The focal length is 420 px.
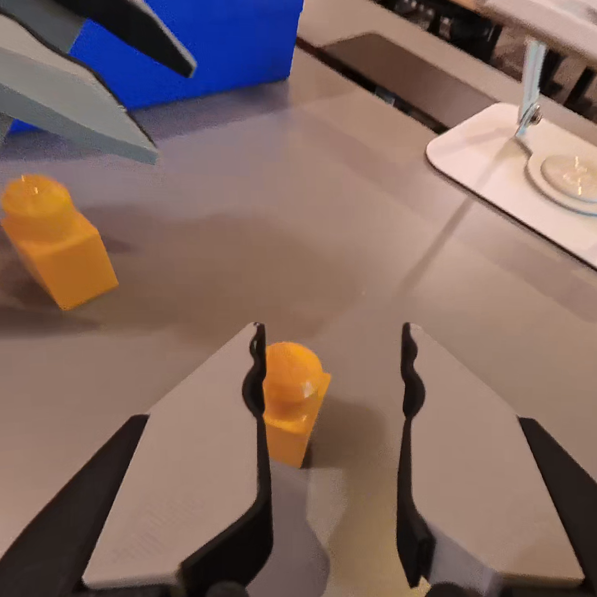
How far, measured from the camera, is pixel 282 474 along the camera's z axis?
184 millimetres

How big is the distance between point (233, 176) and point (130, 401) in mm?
186

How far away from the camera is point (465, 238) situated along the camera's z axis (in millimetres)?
308

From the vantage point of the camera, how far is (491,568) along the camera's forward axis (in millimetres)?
55

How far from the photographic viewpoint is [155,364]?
8.58 inches

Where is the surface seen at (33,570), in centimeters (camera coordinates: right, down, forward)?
(-3.9, 4.0, 6.0)

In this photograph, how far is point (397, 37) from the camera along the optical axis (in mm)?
528

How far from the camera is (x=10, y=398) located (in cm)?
20.0

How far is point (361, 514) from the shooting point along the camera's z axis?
0.570 feet

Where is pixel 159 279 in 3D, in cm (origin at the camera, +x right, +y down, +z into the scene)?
(-7.8, -0.8, 25.6)

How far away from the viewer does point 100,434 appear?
192mm

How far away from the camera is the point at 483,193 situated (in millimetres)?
341

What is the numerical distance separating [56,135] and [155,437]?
31.6 centimetres

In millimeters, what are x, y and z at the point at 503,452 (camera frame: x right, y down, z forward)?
(41, 31, 76)
